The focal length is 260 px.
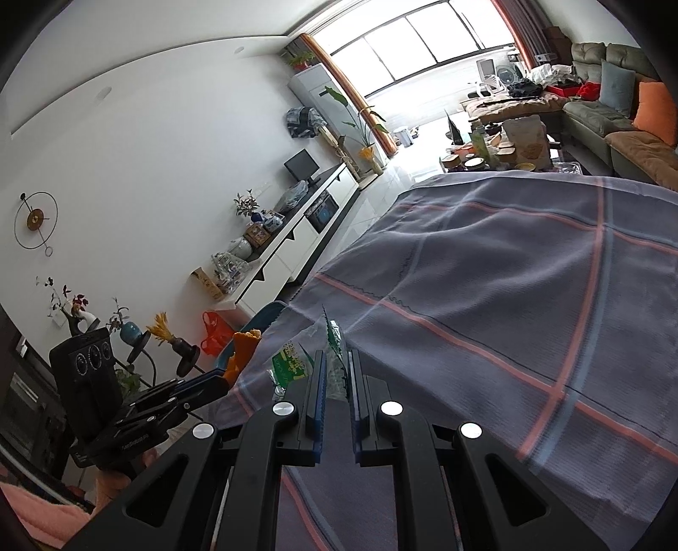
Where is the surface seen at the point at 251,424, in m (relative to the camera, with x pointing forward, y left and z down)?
(0.071, 0.026, 0.042)

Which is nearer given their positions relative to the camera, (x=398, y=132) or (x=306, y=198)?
(x=306, y=198)

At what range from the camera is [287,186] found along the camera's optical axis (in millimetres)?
2535

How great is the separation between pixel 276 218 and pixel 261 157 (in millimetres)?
812

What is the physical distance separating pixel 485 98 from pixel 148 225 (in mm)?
3426

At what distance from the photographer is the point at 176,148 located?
1.666m

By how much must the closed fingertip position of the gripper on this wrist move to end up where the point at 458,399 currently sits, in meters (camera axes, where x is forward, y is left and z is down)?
(0.000, -0.070, 0.026)

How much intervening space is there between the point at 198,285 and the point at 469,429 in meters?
2.013

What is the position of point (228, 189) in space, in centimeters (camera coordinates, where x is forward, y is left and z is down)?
(203.6, 93.3, -90.3)

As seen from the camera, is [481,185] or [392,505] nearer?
[392,505]

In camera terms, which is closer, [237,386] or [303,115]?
[237,386]

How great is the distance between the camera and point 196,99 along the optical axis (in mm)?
1775

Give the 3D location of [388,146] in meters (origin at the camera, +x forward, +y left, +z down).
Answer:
(3.253, -0.768, -2.075)

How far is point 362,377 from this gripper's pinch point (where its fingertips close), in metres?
0.033

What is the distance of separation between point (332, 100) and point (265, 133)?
103.5 centimetres

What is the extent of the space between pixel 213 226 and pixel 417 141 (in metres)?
3.161

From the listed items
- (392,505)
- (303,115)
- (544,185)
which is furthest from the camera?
(303,115)

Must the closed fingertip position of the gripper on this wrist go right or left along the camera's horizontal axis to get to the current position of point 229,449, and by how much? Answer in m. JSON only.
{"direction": "left", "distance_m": 0.034}

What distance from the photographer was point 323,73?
247.8cm

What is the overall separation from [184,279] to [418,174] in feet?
7.851

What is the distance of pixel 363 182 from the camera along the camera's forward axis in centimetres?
300.4

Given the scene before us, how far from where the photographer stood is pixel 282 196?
2466mm

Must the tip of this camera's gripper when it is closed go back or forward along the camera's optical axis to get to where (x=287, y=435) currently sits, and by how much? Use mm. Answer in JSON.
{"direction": "back", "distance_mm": 57}

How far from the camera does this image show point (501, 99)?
156.4 centimetres

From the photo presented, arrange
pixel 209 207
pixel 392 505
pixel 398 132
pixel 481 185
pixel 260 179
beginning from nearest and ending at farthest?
pixel 392 505, pixel 481 185, pixel 209 207, pixel 260 179, pixel 398 132

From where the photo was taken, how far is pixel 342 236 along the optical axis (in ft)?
7.603

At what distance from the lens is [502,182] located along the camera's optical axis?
227 millimetres
